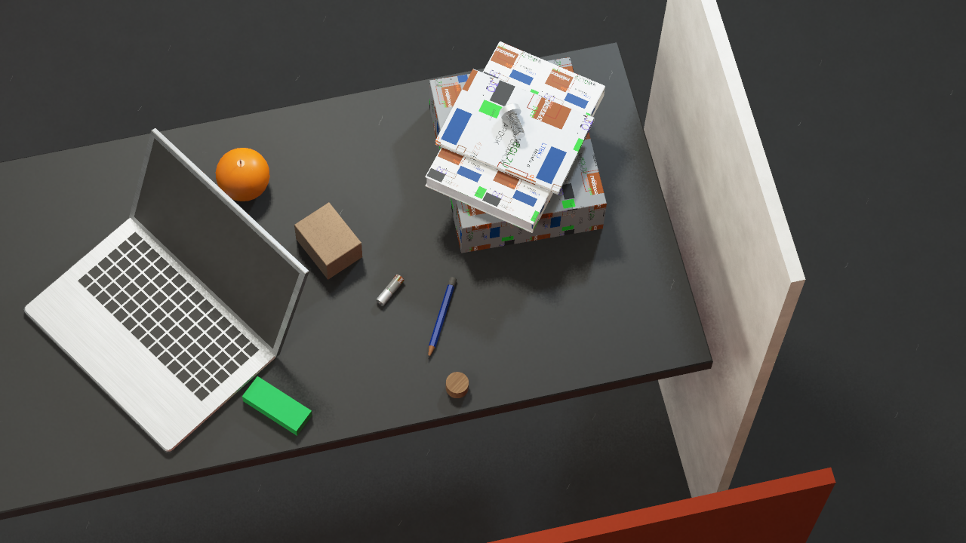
(1) From the camera, how far is the battery at 389,289?
1) 6.8 metres 2) 3.3 metres 3) 0.7 metres 4) 1.6 metres
Solution: 2
(2) Estimate depth: the block at 277,406.
1) 2.1 metres 2) 3.2 metres 3) 7.6 metres 4) 4.9 metres
Solution: 2
(3) Range to the book at 497,140?
1) 3.2 metres 2) 5.0 metres
Solution: 1
(4) Work out how far the spot at pixel 424,497 is from the camera's viewpoint.
1) 11.3 metres 2) 4.0 metres 3) 6.7 metres
Solution: 2
